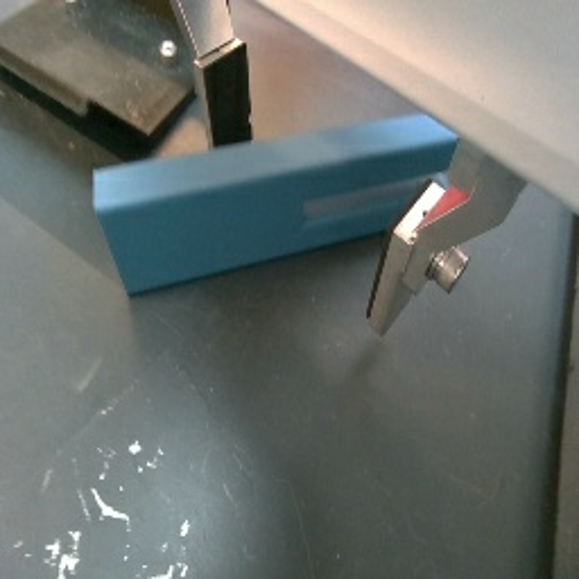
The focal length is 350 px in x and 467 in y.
pixel (281, 163) distance to camera:
13.0cm
farther target (pixel (383, 421), pixel (150, 148)):
pixel (150, 148)
estimated depth of pixel (132, 48):
20.7cm
